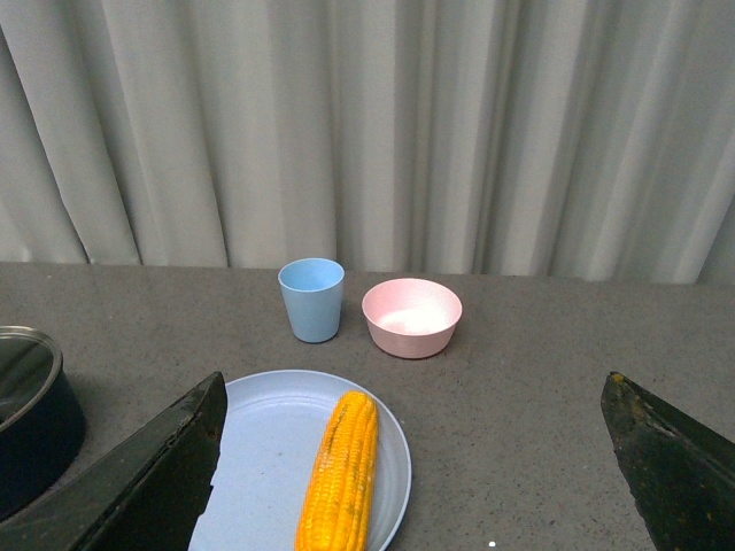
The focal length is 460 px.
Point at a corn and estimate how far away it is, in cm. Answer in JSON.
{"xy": [335, 513], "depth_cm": 31.6}
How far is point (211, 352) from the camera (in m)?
0.547
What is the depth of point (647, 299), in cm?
64.7
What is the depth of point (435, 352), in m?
0.538
